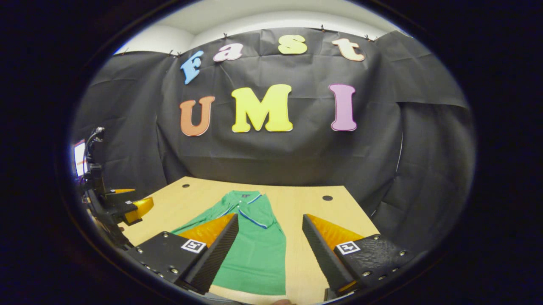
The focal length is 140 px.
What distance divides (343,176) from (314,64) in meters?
0.826

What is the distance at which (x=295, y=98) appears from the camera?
70.3 cm

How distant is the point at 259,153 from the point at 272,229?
0.475 metres

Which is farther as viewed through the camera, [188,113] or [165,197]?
[188,113]

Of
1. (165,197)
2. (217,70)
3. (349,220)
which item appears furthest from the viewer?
(217,70)

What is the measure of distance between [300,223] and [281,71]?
91.8 cm

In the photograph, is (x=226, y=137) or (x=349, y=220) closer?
(x=349, y=220)

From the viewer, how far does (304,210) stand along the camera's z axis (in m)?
0.526

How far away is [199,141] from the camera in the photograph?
2.694 ft

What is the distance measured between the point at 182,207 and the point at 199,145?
483 mm

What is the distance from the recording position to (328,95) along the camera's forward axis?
0.662m

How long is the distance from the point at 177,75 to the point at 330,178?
1.420 m

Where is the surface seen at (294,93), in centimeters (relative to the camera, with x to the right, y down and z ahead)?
(12.8, -40.3, 69.9)

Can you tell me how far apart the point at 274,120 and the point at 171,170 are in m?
0.916

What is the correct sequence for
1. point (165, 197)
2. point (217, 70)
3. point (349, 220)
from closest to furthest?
point (349, 220) < point (165, 197) < point (217, 70)

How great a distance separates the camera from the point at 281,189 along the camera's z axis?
2.395 feet

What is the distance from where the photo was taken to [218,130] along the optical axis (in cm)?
79.4

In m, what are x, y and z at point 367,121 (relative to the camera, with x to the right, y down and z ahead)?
(0.562, -0.231, 0.644)

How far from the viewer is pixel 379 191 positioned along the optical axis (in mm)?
701

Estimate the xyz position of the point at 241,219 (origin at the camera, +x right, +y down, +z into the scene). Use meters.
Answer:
(-0.118, 0.278, 0.466)

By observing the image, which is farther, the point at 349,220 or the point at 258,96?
the point at 258,96

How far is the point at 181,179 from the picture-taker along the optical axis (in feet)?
2.683

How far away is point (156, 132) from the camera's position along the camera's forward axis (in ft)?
2.400
